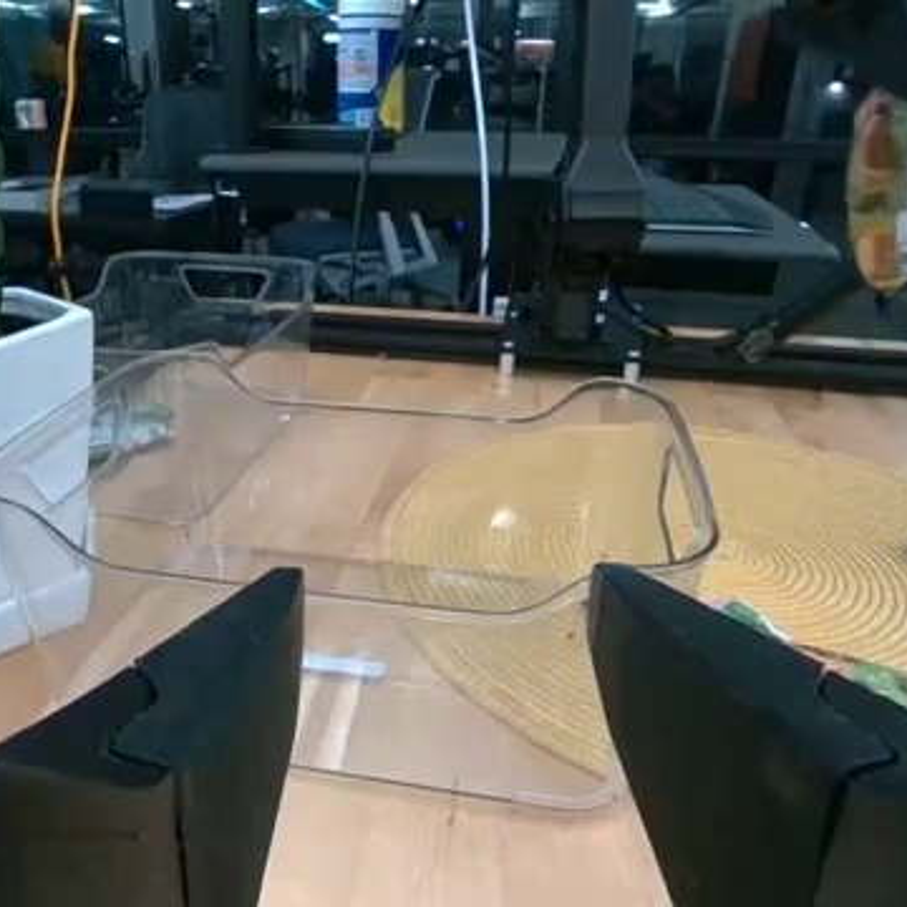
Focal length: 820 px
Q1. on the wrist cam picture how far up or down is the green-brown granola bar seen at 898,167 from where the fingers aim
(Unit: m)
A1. Up by 0.056 m

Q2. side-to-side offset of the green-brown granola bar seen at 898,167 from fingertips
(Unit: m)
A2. Right by 0.186 m

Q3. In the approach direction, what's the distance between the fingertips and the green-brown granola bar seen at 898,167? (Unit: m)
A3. Roughly 0.218 m

